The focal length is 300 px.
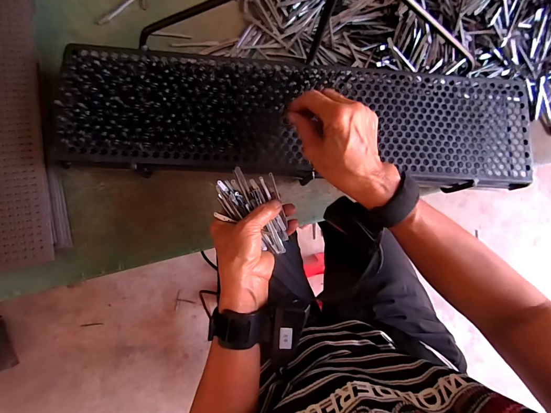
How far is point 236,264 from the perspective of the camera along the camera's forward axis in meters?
0.29

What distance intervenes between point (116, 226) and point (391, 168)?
36.0 cm

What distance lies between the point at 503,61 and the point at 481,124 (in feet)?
0.49

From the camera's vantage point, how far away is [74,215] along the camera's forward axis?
0.41m

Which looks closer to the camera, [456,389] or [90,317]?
[456,389]

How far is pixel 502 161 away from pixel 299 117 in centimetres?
28.6

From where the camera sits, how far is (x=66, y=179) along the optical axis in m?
0.41

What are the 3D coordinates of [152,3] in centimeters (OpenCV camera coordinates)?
(-18.4, -30.5, 45.3)

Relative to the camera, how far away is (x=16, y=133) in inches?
15.05

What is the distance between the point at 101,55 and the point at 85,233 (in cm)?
22.8

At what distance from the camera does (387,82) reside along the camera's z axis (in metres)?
0.40

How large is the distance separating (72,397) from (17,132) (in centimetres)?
88.6

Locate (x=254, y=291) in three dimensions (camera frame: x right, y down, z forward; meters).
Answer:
(-0.022, 0.086, 0.305)

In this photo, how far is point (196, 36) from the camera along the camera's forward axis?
455 mm

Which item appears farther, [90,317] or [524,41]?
[90,317]

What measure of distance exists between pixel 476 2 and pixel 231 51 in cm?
35.5

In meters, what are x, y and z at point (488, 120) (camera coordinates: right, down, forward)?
(0.284, -0.115, 0.402)

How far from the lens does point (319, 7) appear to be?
1.524 ft

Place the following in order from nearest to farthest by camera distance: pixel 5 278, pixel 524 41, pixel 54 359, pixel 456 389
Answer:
pixel 456 389
pixel 5 278
pixel 524 41
pixel 54 359

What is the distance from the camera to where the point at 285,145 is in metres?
0.37

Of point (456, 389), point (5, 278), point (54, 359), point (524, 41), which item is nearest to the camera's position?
point (456, 389)

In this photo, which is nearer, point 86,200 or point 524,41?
point 86,200

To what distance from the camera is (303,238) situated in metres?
1.04
